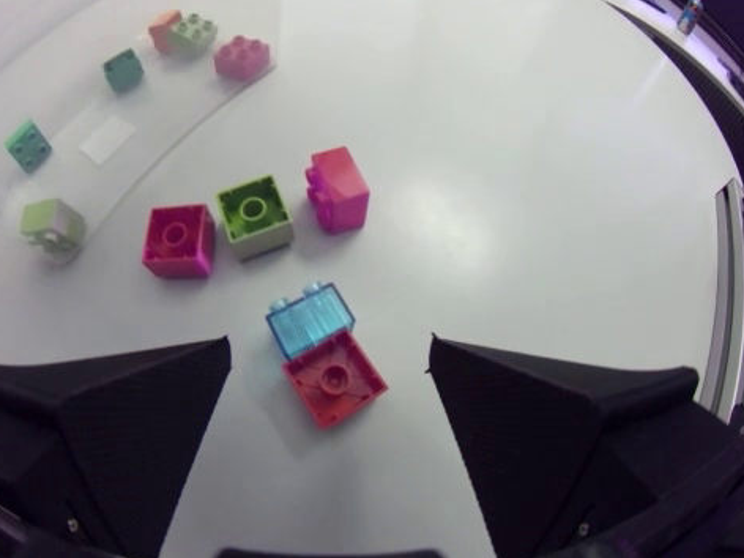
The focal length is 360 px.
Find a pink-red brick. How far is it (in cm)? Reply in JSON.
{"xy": [336, 189], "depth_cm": 16.7}
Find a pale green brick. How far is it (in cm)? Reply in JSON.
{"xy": [52, 229], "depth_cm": 15.7}
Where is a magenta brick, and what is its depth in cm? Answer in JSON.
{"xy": [177, 241], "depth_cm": 17.4}
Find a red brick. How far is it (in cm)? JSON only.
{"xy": [334, 383], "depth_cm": 14.3}
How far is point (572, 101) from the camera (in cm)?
25.6
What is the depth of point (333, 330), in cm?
14.1
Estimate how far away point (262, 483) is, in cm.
13.7
